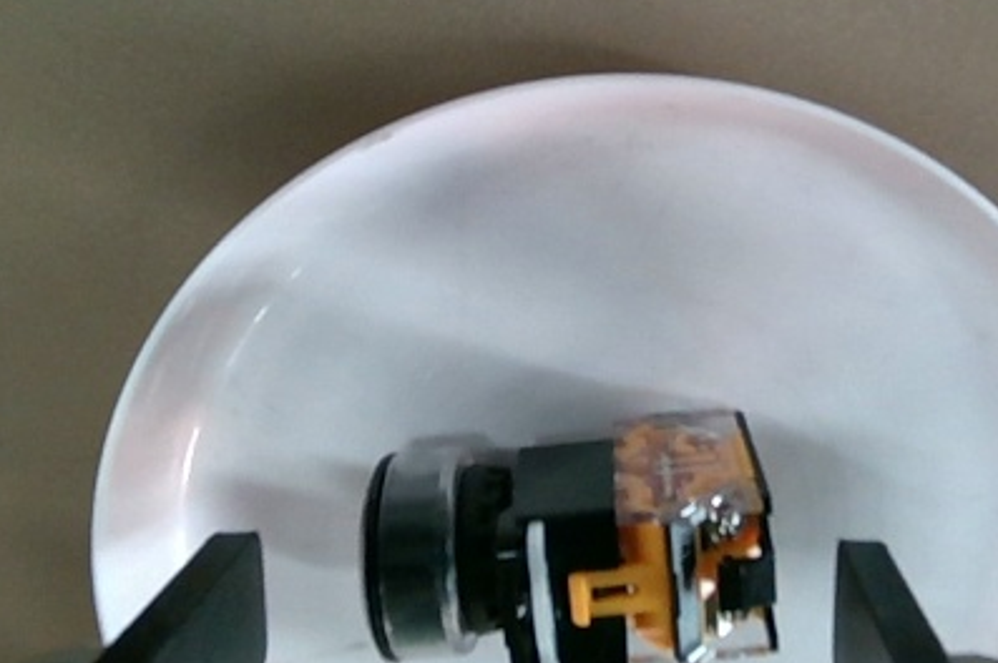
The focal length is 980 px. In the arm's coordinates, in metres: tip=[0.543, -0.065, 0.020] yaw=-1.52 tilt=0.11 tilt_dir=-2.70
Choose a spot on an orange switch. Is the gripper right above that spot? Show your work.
Orange switch: pixel (644, 586)
Where the gripper would land: (557, 564)
Gap right in the picture ≈ 0.013 m
Gap up in the picture ≈ 0.002 m
Picture right, in the arm's axes = (cos(yaw), sin(yaw)) = (cos(-1.52), sin(-1.52)) = (0.051, -0.999)
Picture up, in the arm's axes = (-sin(yaw), cos(yaw)) = (0.999, 0.051)
Move = gap right × picture right + gap up × picture up = 0.013 × (0.051, -0.999) + 0.002 × (0.999, 0.051) = (0.003, -0.013) m
Goal = tip + move = (0.543, -0.065) + (0.003, -0.013) = (0.546, -0.078) m
Length of the move = √(0.003² + (-0.013)²) = 0.013 m
Lined up (within 0.02 m)? 0.013 < 0.02, so yes
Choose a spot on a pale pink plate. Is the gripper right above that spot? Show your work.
Pale pink plate: pixel (642, 257)
Where the gripper would land: (557, 564)
Gap right in the picture ≈ 0.015 m
Gap up in the picture ≈ 0.048 m
Picture right, in the arm's axes = (cos(yaw), sin(yaw)) = (cos(-1.52), sin(-1.52)) = (0.051, -0.999)
Picture up, in the arm's axes = (-sin(yaw), cos(yaw)) = (0.999, 0.051)
Move = gap right × picture right + gap up × picture up = 0.015 × (0.051, -0.999) + 0.048 × (0.999, 0.051) = (0.049, -0.013) m
Goal = tip + move = (0.543, -0.065) + (0.049, -0.013) = (0.592, -0.078) m
Length of the move = √(0.049² + (-0.013)²) = 0.051 m
Lined up (within 0.02 m)? 0.051 ≥ 0.02, so no
